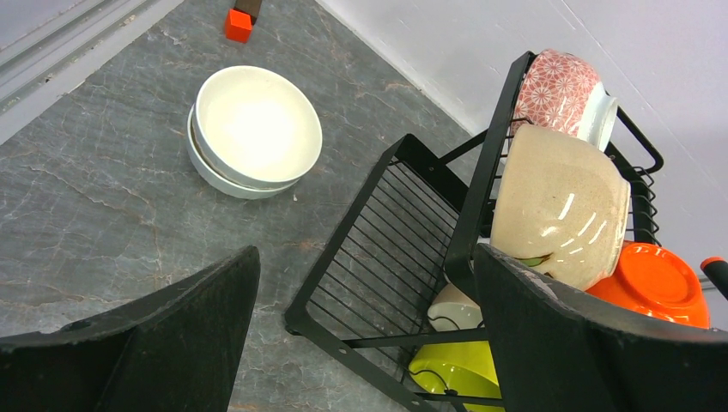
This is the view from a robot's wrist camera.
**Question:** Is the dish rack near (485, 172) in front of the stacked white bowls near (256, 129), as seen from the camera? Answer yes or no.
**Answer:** Yes

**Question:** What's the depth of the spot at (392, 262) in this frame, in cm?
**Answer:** It's 48.3 centimeters away.

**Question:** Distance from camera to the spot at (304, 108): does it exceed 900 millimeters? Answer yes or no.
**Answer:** No

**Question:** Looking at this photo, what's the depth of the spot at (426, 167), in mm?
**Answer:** Estimated at 511 millimeters.

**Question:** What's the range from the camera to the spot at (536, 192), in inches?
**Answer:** About 7.8 inches.

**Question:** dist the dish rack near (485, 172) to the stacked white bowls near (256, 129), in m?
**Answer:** Approximately 0.214 meters.

